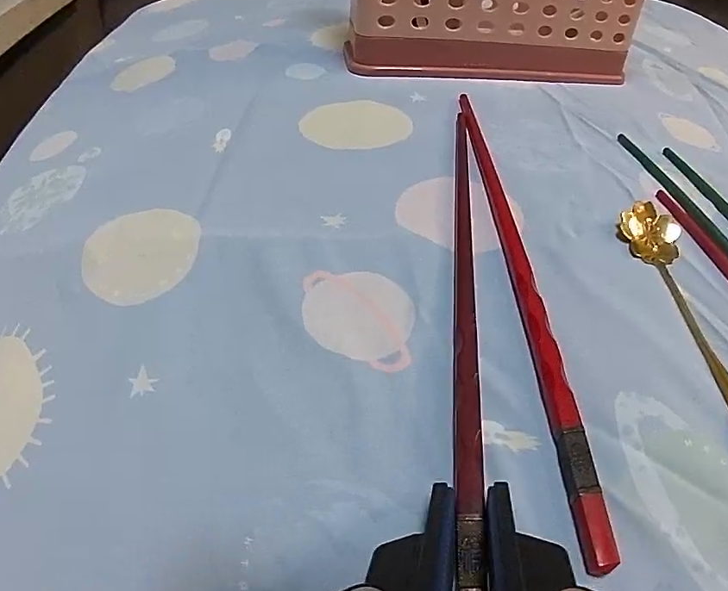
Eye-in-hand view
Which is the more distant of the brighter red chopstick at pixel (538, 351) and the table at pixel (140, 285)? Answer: The table is further.
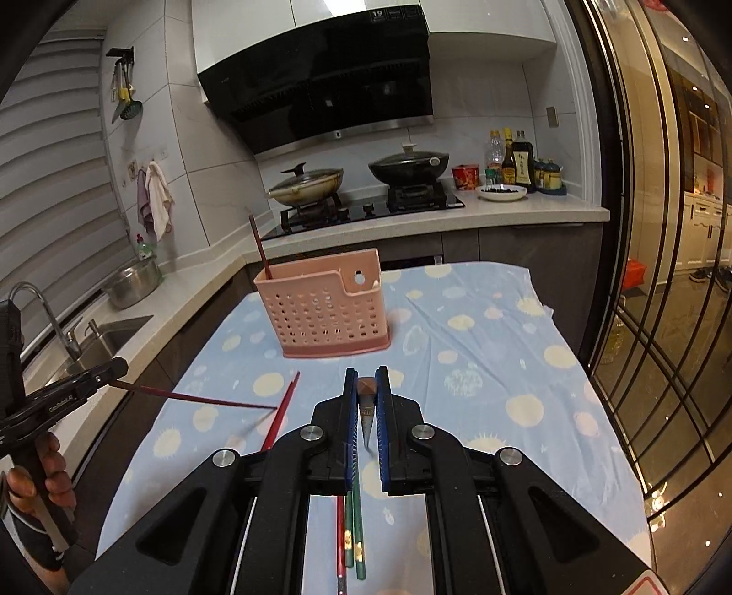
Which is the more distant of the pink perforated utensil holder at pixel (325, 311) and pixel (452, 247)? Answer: Pixel (452, 247) is further.
